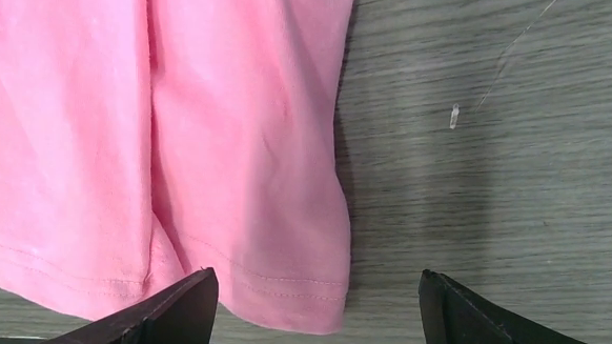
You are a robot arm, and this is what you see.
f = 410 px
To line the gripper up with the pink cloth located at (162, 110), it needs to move 6.4cm to the left.
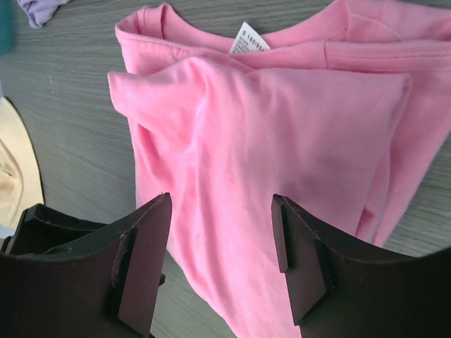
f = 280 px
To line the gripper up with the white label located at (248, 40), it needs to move 1.7cm to the right.
